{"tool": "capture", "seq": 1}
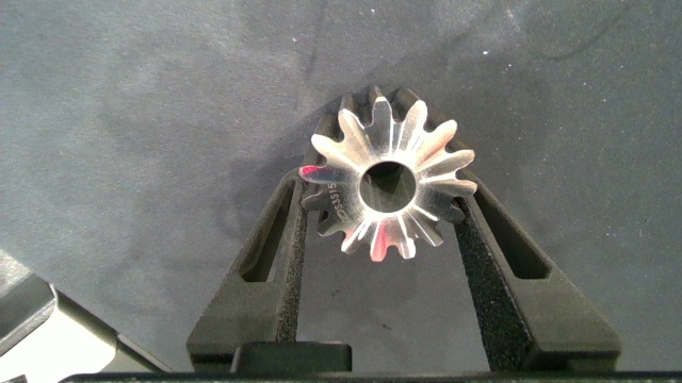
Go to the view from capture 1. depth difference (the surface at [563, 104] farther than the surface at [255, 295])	1.8 in
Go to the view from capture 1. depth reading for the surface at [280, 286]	2.9 in
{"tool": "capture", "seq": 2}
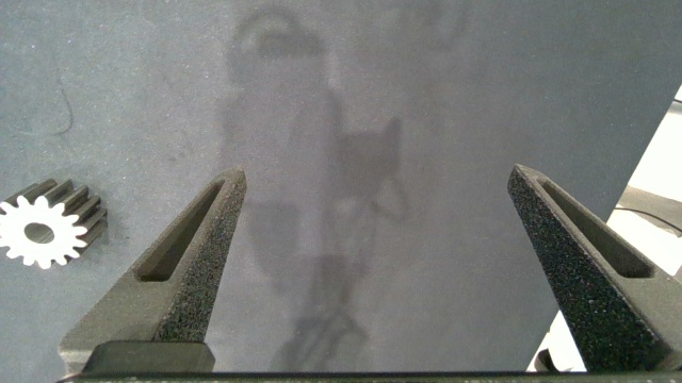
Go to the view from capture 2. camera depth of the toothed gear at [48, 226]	8.7 in
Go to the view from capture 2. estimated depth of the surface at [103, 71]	8.3 in
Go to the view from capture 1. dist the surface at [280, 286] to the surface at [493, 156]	3.7 in
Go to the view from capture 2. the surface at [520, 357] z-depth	15.8 in
